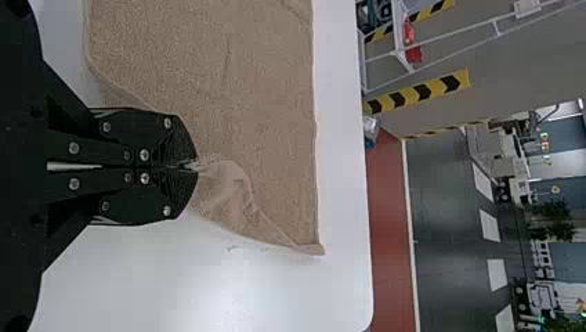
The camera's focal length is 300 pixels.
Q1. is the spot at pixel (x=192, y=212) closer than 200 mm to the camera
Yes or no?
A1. No.

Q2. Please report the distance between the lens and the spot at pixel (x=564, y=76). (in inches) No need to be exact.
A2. Depth: 75 in.

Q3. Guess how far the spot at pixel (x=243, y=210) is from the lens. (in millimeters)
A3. 344 mm.

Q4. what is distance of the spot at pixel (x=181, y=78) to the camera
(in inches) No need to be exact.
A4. 12 in, roughly.

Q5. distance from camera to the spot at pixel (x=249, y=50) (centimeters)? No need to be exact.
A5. Its depth is about 40 cm.

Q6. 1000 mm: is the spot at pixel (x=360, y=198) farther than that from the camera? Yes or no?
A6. No.

